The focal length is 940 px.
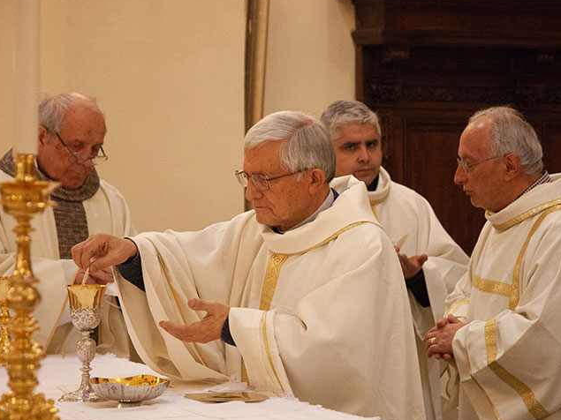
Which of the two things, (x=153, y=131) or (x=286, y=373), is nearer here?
(x=286, y=373)

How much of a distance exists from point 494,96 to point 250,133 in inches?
166

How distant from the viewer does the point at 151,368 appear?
356cm

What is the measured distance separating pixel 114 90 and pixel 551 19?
3.42 metres

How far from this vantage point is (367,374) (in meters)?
3.35

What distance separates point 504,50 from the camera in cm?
752

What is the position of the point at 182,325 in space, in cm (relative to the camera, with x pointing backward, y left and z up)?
(-334, 35, -41)

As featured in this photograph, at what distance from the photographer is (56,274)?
459 centimetres

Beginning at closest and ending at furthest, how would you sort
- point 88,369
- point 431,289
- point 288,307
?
point 88,369 < point 288,307 < point 431,289

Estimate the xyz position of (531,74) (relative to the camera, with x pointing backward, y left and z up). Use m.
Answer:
(-7.53, -2.02, 1.09)

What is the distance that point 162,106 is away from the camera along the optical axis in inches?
251

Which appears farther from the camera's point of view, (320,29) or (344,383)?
(320,29)

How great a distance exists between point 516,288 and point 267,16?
11.3 feet

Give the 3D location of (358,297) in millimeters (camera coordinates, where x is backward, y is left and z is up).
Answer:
(-3386, -281, -317)

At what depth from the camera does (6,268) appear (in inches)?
181

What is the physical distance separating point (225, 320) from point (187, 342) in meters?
0.34

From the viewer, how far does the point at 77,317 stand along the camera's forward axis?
2861 mm

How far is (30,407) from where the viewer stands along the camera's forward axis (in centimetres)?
169

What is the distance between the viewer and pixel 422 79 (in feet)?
24.5

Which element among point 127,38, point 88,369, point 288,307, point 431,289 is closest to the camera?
point 88,369

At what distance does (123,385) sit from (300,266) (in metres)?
1.14

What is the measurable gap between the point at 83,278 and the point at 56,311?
0.88m

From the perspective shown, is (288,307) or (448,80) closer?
(288,307)
